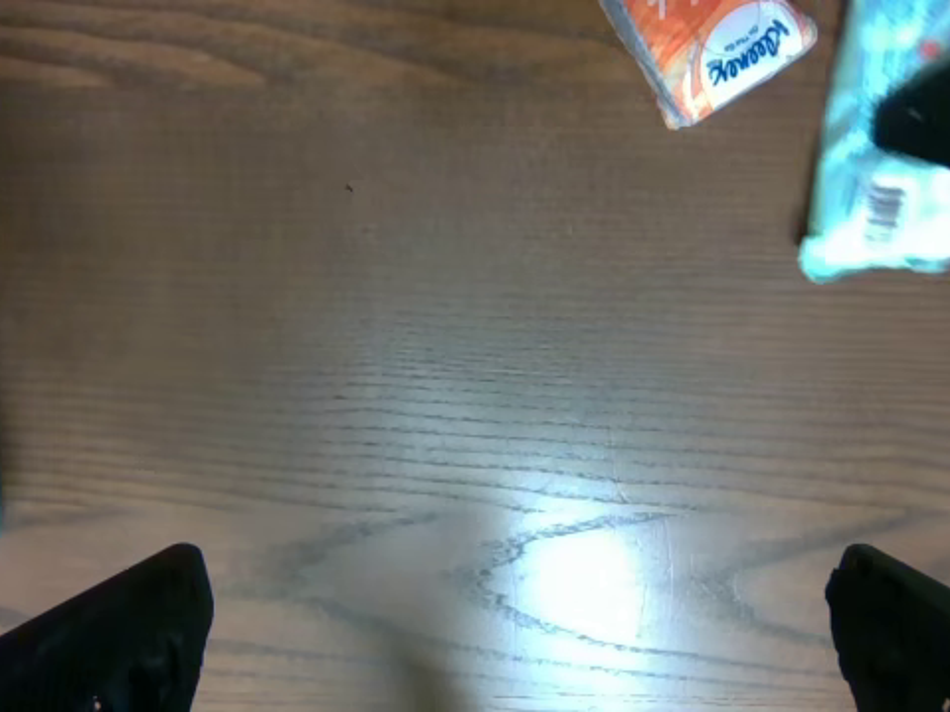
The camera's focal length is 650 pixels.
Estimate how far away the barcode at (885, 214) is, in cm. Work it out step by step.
Actual size ≈ 2.0 cm
Opposite edges: (885, 186), (885, 242)
Size in the image = 242 - 186 = 56 px
Depth = focal length × actual size / size in the image = 650 × 2.0 / 56 = 23.2 cm
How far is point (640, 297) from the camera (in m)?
0.26
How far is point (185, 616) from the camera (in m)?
0.09
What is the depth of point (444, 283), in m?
0.26
